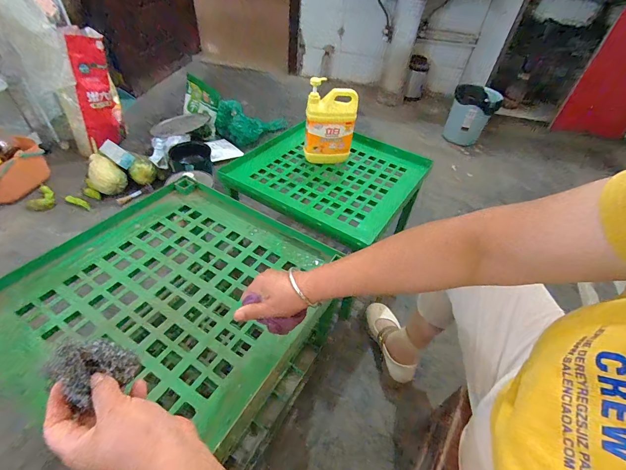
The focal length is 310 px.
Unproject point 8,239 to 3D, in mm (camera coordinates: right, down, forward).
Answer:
(-1031, 16, 1056)

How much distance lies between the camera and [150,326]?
536 millimetres

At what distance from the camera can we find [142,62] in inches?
78.16

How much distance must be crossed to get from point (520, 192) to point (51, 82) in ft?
6.932

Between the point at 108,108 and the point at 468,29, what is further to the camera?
the point at 468,29

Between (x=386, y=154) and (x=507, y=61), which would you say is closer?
(x=386, y=154)

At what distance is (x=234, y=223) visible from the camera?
28.69 inches

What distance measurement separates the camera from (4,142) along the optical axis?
1163mm

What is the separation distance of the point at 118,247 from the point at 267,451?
545mm

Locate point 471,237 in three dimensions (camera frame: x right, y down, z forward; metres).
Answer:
(0.169, 0.003, 0.334)

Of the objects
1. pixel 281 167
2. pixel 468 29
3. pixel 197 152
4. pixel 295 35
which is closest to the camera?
pixel 281 167

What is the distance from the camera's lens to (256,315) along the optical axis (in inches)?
16.66

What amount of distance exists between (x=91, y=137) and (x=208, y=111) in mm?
518

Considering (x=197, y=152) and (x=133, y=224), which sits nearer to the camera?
(x=133, y=224)

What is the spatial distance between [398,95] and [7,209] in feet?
6.411

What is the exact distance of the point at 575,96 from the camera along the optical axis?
1.589 meters

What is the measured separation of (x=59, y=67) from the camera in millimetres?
1244

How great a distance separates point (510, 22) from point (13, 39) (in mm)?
2375

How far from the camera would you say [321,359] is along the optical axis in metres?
0.835

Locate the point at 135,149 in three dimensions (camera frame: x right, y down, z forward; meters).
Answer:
(-0.838, -0.404, 1.479)

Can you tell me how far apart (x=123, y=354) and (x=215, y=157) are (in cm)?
124.4

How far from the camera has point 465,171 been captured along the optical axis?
1.530 m

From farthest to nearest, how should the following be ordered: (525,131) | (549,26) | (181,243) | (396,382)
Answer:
(525,131) > (549,26) > (396,382) > (181,243)
